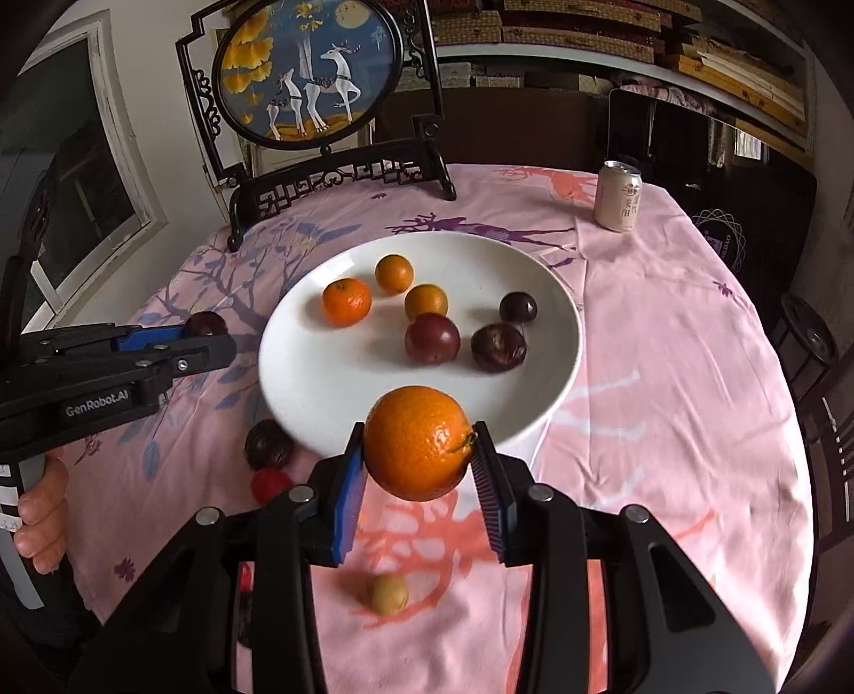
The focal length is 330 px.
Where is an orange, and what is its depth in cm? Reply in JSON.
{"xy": [419, 434], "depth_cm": 9.9}
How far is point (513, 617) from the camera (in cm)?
13.0
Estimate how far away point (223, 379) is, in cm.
27.4
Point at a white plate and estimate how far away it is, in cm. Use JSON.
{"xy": [321, 374], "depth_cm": 25.6}
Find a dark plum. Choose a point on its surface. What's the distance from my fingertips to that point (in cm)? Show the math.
Where the fingertips would meet: at (425, 439), depth ≈ 12.9 cm
Dark plum: at (499, 348), depth ≈ 23.0 cm
Ahead = object depth - fingertip depth = 23.0 - 12.9 = 10.1 cm
Right of the fingertips ≈ 5.4 cm
Down from the fingertips ≈ -3.7 cm
Straight-line distance = sqrt(ahead^2 + right^2 + down^2) = sqrt(10.1^2 + 5.4^2 + (-3.7)^2) = 12.0 cm
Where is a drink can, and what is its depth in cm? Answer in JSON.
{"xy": [618, 191], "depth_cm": 33.3}
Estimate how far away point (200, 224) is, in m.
1.136
